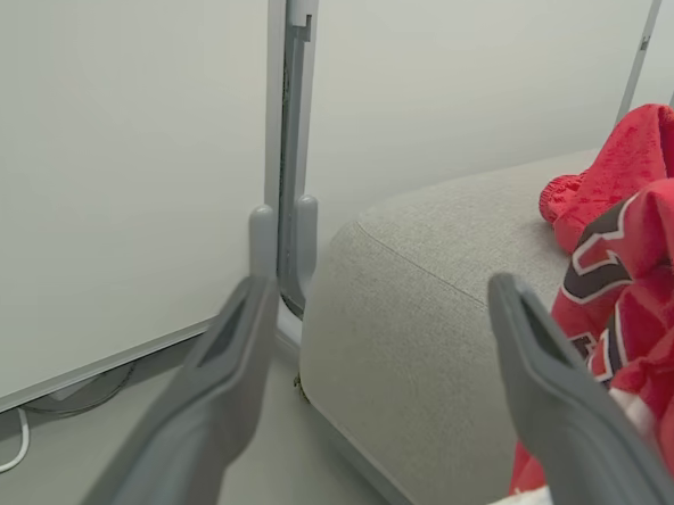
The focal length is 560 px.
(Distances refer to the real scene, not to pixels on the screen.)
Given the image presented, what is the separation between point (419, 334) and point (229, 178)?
0.393 m

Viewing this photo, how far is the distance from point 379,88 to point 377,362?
19.35 inches

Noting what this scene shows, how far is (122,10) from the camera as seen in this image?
1.929 ft

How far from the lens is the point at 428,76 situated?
906mm

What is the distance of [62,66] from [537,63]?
2.824 ft

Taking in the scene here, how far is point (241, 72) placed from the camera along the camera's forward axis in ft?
2.300

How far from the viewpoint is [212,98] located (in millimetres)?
692

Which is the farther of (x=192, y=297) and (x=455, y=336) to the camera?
(x=192, y=297)

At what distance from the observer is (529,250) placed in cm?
47.1

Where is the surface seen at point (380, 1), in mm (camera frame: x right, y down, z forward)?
(63, -356, 780)

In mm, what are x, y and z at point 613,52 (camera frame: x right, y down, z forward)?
(650, -473, 1236)

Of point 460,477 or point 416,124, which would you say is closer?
point 460,477

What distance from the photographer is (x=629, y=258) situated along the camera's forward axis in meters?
0.161

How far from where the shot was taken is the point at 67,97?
1.939 feet

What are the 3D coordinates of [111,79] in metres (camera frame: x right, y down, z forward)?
(-0.235, -0.183, 0.610)

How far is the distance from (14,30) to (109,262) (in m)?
0.271

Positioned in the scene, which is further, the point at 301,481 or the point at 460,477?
the point at 301,481

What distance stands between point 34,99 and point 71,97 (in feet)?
0.109

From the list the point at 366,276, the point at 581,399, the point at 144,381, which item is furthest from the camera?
the point at 144,381

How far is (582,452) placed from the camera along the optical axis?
0.060m

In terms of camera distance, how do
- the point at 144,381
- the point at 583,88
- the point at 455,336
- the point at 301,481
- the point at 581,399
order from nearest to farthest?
the point at 581,399 → the point at 455,336 → the point at 301,481 → the point at 144,381 → the point at 583,88

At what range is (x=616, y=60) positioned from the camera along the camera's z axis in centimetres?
126.9

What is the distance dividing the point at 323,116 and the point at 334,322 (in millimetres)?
364
